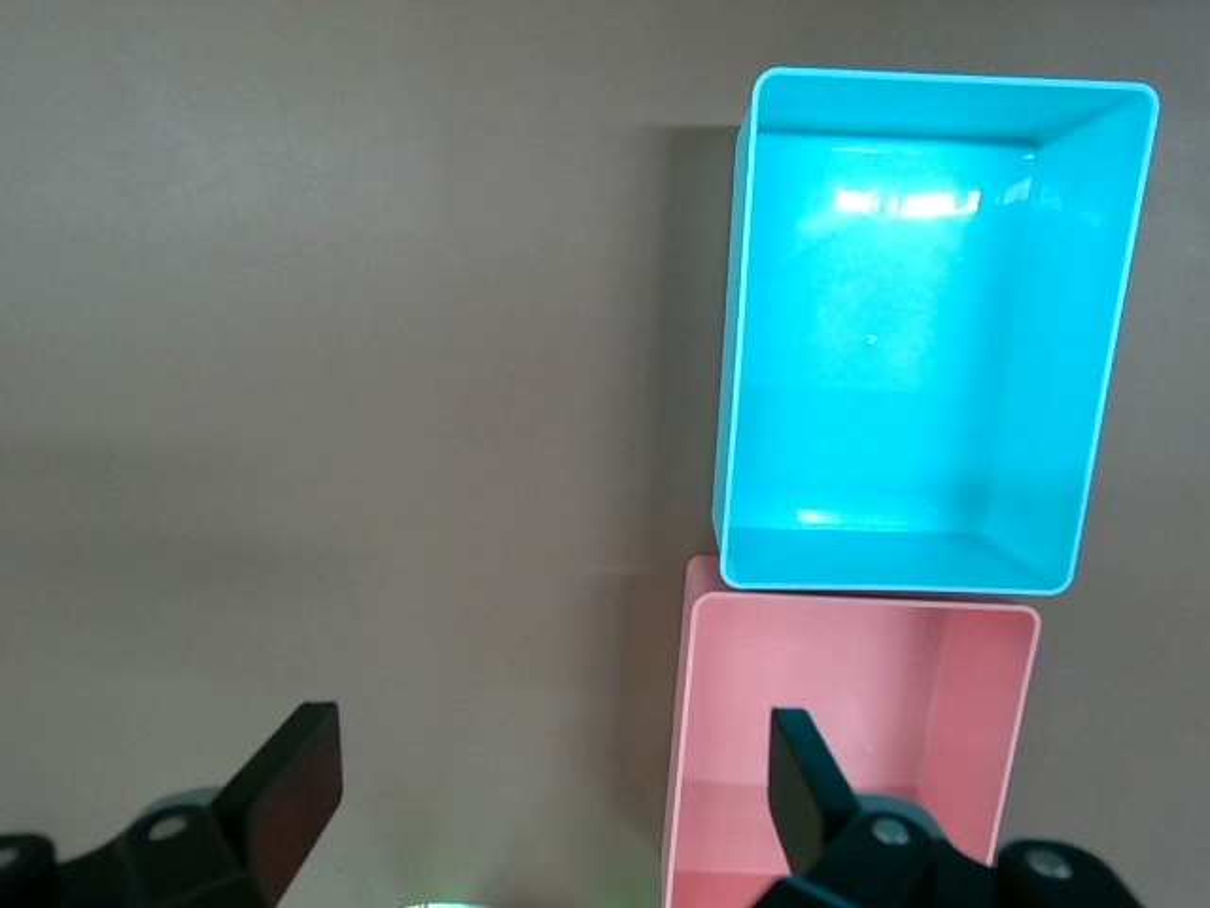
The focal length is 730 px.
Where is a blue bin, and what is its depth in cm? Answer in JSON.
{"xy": [934, 226], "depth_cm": 53.2}
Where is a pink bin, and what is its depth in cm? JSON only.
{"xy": [914, 685], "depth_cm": 61.1}
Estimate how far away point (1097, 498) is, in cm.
57.7
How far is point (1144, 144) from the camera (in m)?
0.43
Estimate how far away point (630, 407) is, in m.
0.56
